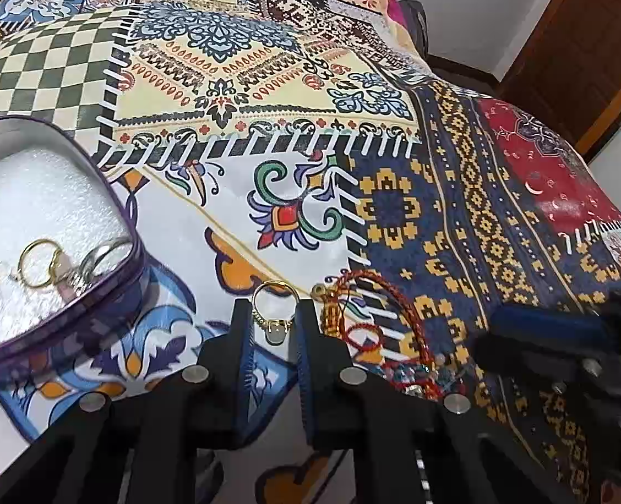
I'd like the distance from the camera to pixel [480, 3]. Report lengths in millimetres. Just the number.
1275

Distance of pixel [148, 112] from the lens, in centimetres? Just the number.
14

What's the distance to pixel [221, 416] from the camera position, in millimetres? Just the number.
71

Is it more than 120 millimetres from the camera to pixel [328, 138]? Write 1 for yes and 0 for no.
1

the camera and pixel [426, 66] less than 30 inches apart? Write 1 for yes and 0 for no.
1

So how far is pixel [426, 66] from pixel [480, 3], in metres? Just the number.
1.42

